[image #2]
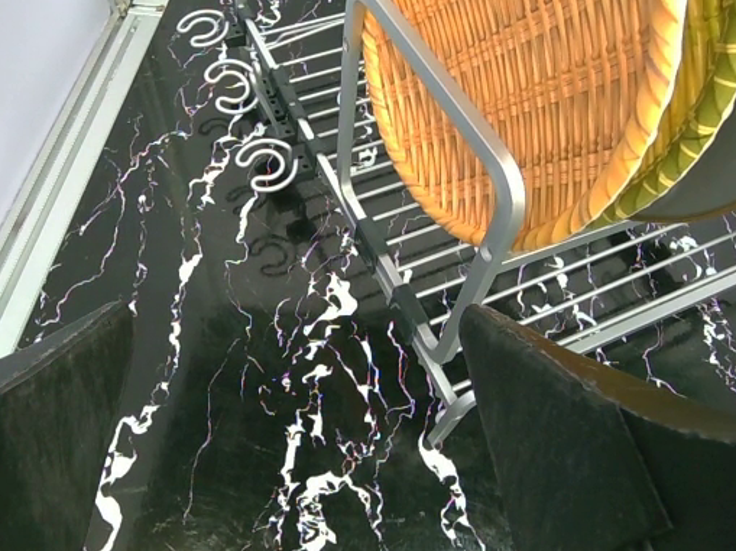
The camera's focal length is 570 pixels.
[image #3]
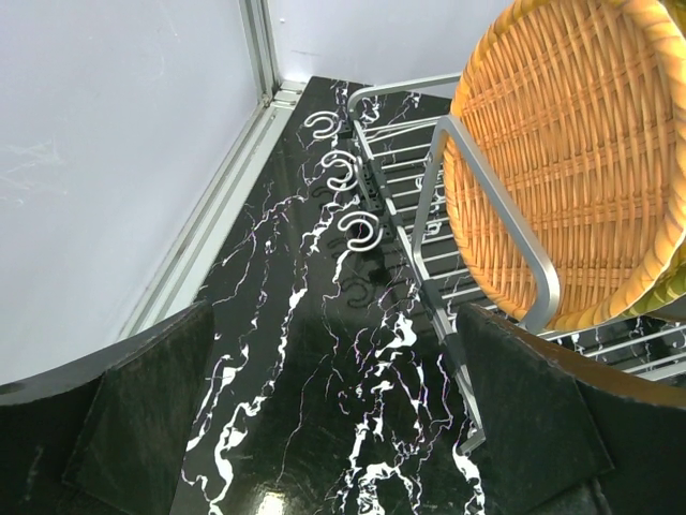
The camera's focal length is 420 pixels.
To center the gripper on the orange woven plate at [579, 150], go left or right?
Right.

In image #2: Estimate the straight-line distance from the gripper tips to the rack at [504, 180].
10.0 cm.

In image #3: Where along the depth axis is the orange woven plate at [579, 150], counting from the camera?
20.7 cm.

